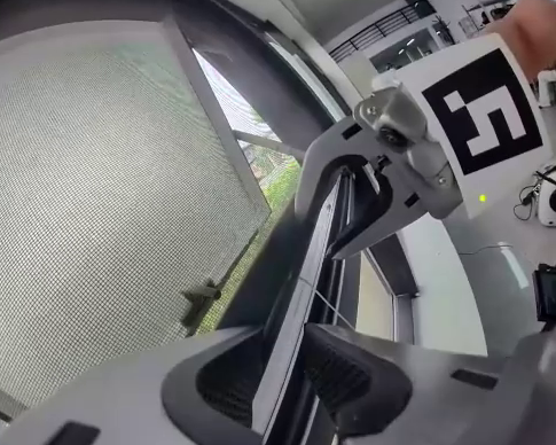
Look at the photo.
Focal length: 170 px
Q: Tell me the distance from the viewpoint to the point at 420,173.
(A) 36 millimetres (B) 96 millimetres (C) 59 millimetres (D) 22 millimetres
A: (B)
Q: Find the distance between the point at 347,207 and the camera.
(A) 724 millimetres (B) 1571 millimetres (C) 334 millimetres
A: (C)
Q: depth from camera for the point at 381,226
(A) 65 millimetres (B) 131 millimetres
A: (B)
